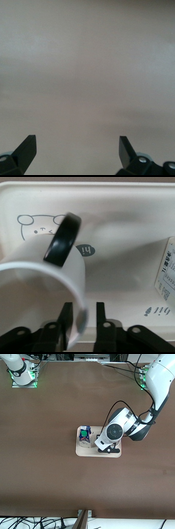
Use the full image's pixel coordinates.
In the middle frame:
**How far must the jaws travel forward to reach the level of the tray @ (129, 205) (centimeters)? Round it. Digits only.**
4

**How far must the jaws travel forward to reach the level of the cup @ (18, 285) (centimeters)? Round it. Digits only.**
5

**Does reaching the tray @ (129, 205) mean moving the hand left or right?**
right

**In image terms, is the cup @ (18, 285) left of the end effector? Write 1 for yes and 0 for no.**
1

